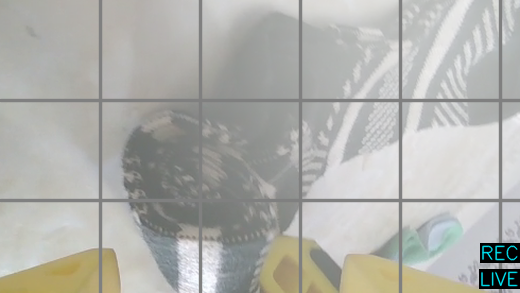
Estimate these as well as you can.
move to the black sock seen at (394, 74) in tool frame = 2 inches right, 1 inch up, 3 inches forward
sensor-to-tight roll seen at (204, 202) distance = 4 inches
